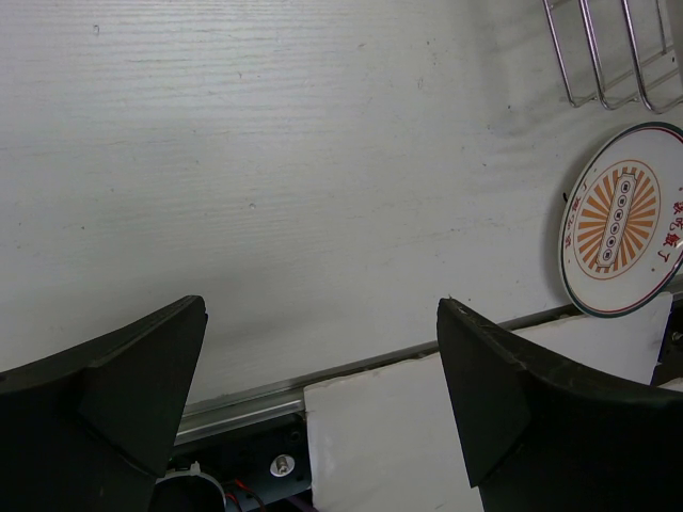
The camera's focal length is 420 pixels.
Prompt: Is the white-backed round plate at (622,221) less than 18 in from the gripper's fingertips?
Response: Yes.

